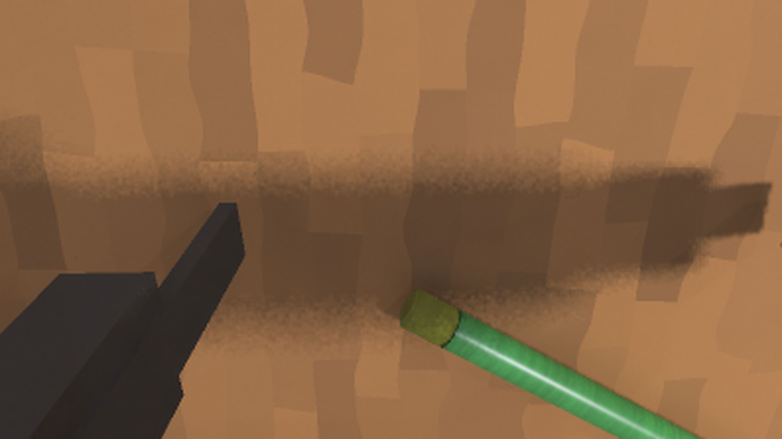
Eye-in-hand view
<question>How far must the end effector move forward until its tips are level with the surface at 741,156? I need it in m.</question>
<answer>0.006m</answer>
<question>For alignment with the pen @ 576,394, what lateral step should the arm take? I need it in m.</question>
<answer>0.014m to the right</answer>
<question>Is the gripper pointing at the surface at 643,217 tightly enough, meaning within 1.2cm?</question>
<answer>No</answer>
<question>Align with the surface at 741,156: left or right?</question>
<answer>Right</answer>
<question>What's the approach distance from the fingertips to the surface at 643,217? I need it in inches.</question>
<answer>0.2in</answer>
